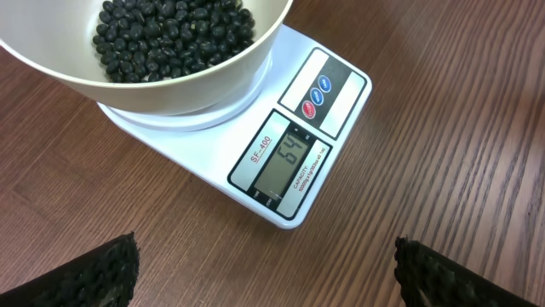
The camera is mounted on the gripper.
1. For a straight-on approach to the bowl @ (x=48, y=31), what lateral and vertical repositioning does the gripper need first?
(A) 14 centimeters to the left; 7 centimeters up
(B) 14 centimeters to the left; 7 centimeters down
(C) 14 centimeters to the right; 7 centimeters up
(D) 14 centimeters to the right; 7 centimeters down
(A) 14 centimeters to the left; 7 centimeters up
2. gap between jaw tips and the display?
(A) 17 centimeters
(B) 11 centimeters
(C) 26 centimeters
(B) 11 centimeters
3. For this frame, decide whether the end effector is aligned with the scale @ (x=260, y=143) to within 3.7 centimeters.
(A) No
(B) Yes
(B) Yes
4. How far ahead of the fingertips, along the approach axis, is the scale?
(A) 12 centimeters
(B) 7 centimeters
(A) 12 centimeters
